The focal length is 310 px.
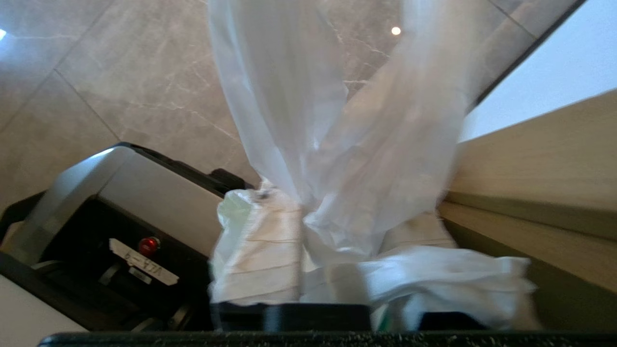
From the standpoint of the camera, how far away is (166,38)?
790mm

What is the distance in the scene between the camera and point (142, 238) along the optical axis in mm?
498

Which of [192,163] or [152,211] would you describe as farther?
[192,163]

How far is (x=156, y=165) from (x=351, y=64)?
47.7 cm

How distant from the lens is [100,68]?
0.812 metres

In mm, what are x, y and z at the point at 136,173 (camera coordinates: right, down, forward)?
(-276, -2, 494)

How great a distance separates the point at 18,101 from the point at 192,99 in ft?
1.679

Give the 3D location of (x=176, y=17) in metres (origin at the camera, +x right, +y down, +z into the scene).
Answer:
(-0.338, -0.401, 0.787)

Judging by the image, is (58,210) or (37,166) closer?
(58,210)

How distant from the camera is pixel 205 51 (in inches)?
30.47

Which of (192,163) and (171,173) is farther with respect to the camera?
(192,163)

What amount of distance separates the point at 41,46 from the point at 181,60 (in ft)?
1.348

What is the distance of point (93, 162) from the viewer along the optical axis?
0.507 m

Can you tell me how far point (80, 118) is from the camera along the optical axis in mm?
819

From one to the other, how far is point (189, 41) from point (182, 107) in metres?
0.168

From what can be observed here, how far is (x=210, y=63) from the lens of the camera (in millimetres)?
770

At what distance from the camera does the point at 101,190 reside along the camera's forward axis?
50.1 cm

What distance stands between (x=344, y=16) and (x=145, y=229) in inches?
24.44

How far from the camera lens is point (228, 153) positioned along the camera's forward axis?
756 mm

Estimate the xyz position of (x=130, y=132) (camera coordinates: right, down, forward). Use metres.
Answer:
(-0.458, -0.107, 0.796)

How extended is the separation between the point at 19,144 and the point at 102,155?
56.2 cm
